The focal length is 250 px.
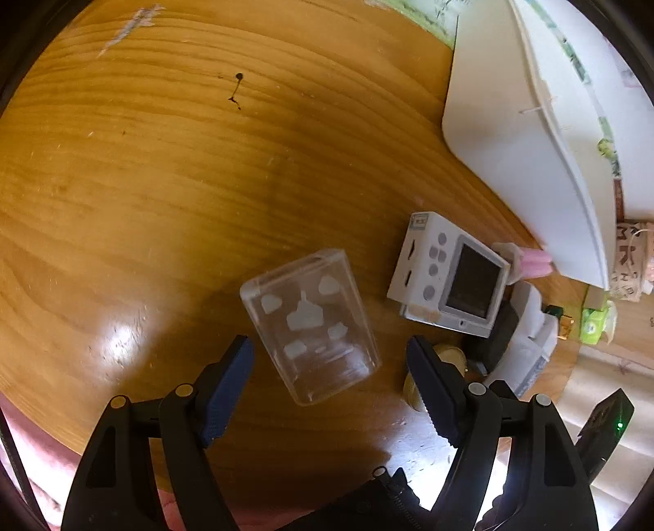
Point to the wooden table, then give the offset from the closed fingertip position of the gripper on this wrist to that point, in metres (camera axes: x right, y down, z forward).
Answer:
(164, 184), offset (-0.079, -0.078, -0.034)

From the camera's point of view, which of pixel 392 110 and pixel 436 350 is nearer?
pixel 392 110

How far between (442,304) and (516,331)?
11.6 centimetres

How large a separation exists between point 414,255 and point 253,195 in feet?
0.28

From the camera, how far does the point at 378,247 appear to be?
13.8 cm

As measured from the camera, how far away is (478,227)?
0.535 feet

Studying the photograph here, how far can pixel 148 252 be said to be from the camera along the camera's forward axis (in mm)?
99

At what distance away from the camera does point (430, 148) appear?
0.458 ft

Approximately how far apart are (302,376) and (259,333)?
0.03 m

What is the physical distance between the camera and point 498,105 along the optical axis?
85 mm

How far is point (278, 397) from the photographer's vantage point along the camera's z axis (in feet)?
0.43

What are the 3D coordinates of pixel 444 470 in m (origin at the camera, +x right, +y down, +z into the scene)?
(0.152, 0.257, 0.224)

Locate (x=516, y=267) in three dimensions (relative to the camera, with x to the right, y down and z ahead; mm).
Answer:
(146, -5, 154)

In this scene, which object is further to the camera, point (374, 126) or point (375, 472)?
point (375, 472)

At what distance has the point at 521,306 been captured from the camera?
0.563 feet

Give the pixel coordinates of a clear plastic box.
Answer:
(311,323)

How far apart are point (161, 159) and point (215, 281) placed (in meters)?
0.07

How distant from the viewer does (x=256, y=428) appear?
5.16 inches

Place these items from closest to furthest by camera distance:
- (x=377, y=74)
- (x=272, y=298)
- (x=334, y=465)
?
(x=272, y=298)
(x=377, y=74)
(x=334, y=465)
